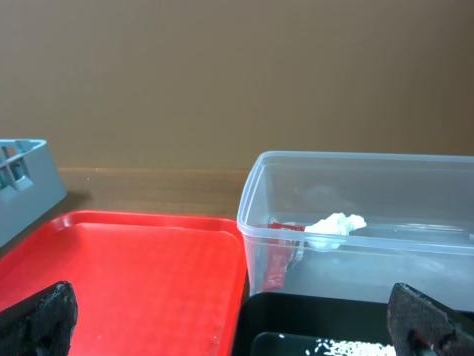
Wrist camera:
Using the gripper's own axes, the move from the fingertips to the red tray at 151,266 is 10 cm to the left, 19 cm down and 24 cm forward.
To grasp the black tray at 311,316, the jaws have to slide right.
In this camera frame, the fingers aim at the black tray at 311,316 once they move down.
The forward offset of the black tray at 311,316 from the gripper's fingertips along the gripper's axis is 14 cm.
